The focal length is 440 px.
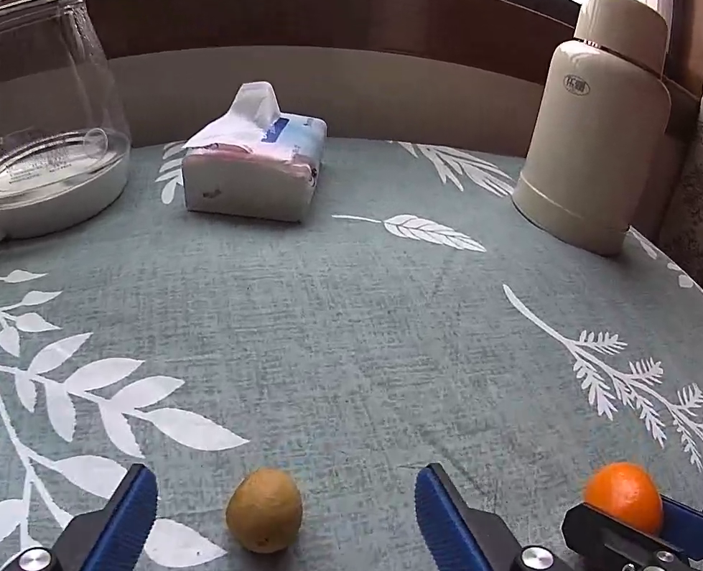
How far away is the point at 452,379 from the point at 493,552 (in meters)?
0.138

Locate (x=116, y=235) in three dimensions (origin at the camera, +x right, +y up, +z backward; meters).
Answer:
(-0.161, 0.040, -0.277)

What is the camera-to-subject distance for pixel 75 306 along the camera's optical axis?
21.0 centimetres

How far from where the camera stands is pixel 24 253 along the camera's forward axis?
251mm

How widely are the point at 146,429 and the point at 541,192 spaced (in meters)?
0.380

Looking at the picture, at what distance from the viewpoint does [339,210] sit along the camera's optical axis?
0.339 meters

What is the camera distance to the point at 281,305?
9.16 inches

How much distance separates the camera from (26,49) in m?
0.219

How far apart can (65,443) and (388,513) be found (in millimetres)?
135

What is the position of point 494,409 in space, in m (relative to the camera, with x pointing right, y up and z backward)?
(0.070, -0.057, -0.199)

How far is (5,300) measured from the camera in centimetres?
20.5

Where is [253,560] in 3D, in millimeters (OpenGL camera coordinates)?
(-31, -93, -126)

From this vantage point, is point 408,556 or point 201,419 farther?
point 201,419

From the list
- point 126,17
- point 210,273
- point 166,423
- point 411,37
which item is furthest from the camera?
point 411,37

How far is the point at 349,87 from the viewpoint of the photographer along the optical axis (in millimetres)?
532

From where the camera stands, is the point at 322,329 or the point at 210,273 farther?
the point at 210,273

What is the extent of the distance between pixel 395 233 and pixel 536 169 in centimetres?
18.3

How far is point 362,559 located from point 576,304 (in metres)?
0.229

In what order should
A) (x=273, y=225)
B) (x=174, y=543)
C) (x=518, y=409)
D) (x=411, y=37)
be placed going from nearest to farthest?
(x=174, y=543) → (x=518, y=409) → (x=273, y=225) → (x=411, y=37)

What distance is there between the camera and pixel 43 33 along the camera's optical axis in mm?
222

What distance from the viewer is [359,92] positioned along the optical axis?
53.9cm

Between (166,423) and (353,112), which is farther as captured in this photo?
(353,112)

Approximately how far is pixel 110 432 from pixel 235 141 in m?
0.220
